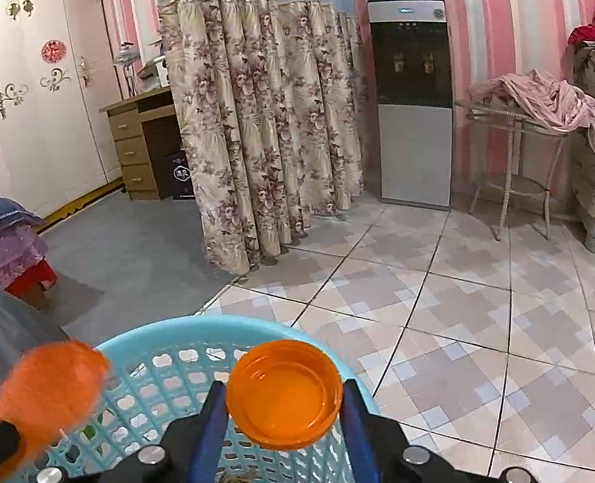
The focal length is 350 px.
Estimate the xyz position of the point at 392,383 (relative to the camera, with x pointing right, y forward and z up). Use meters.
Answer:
(0.227, 0.759, -0.327)

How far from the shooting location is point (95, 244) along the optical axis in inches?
70.81

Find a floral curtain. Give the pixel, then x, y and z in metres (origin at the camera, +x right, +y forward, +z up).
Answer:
(263, 121), at (-0.105, 1.103, 0.393)

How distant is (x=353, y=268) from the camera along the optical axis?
122.5cm

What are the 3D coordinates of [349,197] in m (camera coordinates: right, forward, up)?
(0.227, 1.551, 0.199)

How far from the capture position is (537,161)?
1434 millimetres

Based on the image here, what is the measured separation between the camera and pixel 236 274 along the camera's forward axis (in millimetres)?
1181

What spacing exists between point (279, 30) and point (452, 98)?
80.9 centimetres

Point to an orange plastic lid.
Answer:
(283,392)

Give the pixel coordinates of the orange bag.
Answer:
[46, 396]

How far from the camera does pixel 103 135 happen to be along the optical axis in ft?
8.63

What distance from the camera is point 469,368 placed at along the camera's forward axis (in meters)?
0.76

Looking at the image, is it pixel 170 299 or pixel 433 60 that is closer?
pixel 170 299

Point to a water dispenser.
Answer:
(412, 104)

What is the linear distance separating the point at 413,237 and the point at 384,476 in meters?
1.40

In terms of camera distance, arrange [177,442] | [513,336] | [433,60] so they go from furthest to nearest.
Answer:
[433,60] > [513,336] > [177,442]

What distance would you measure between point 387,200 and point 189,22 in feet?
4.13

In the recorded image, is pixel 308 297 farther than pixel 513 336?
Yes

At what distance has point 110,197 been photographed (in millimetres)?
2613

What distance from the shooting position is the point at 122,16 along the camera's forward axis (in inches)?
91.06

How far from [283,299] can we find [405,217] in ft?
2.51

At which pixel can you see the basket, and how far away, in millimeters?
(144,344), 249 millimeters
